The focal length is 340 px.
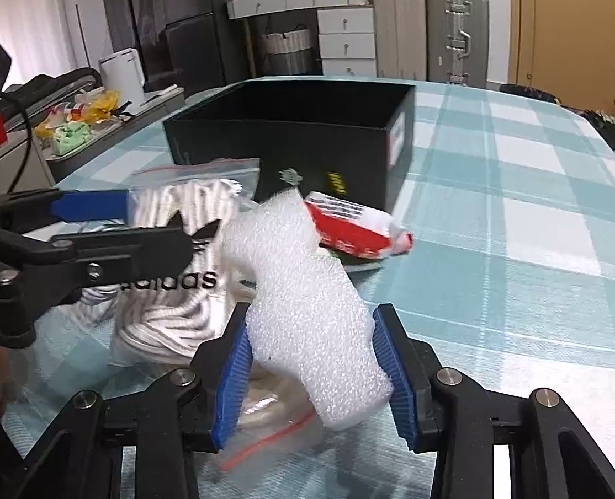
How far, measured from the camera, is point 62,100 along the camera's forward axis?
1370 millimetres

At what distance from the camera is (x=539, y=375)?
5.01 inches

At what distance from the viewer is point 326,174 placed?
206 mm

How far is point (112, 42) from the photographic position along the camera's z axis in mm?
2315

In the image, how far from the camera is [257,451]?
111mm

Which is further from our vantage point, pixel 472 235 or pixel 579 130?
pixel 579 130

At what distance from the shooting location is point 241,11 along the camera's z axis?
1789 mm

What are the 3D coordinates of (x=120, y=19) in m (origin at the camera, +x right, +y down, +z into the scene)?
(-1.660, -1.981, 2.111)

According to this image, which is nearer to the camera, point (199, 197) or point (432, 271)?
point (199, 197)

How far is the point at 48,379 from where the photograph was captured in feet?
0.48

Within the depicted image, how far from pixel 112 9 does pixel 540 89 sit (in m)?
3.52

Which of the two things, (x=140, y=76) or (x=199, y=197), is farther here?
(x=140, y=76)

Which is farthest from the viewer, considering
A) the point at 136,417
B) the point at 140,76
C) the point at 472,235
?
the point at 140,76

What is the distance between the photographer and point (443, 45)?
1.48 metres

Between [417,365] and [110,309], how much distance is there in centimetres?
18.9

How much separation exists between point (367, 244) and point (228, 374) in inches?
3.77

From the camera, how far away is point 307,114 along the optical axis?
0.30 metres

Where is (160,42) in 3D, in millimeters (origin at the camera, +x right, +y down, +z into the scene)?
(-1209, -1664, 2189)

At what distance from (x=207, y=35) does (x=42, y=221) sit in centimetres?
239.7

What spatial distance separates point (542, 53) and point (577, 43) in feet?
0.96

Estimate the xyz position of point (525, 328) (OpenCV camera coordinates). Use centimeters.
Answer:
(11.5, 4.3, 14.9)

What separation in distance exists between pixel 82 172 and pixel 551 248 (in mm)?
510

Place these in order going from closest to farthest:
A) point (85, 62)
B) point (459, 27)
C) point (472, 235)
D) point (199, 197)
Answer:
1. point (199, 197)
2. point (472, 235)
3. point (459, 27)
4. point (85, 62)
